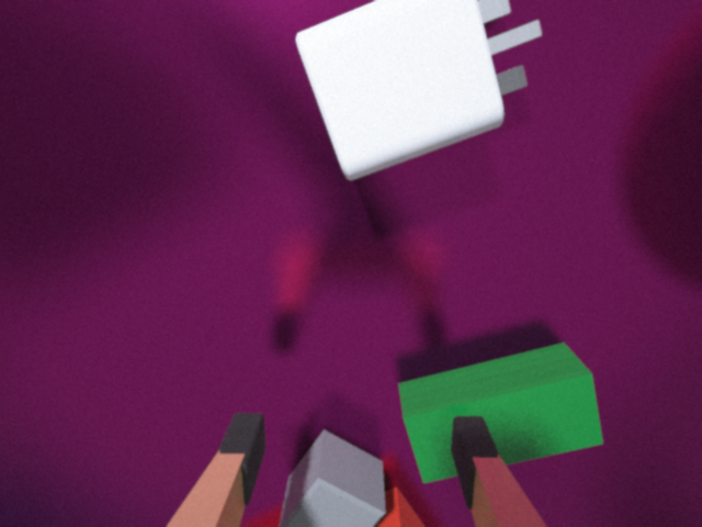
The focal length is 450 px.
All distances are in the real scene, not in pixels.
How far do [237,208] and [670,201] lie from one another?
0.520ft

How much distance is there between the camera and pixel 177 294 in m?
0.18

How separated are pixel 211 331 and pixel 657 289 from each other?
0.18 m

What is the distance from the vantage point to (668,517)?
0.21 m

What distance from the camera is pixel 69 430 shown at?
0.20 metres

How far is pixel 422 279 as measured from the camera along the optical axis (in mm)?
176

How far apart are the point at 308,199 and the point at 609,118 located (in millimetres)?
109

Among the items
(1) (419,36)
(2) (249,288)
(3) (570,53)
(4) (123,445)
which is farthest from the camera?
(4) (123,445)

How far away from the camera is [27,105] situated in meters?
0.16

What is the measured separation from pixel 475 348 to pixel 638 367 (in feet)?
0.22

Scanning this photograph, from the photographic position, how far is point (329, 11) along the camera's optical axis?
0.486 feet

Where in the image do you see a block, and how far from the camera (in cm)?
(512, 406), 16.6 cm

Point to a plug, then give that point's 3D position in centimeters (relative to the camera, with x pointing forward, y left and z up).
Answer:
(409, 77), at (11.9, -1.5, 4.9)

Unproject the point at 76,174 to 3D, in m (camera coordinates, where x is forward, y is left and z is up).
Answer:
(0.166, 0.101, 0.033)

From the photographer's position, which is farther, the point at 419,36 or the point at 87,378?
the point at 87,378

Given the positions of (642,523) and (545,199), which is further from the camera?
(642,523)

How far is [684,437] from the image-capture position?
0.641 feet

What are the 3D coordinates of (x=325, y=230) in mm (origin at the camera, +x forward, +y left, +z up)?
(171, 10, 13)

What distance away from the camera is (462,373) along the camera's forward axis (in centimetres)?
18.3
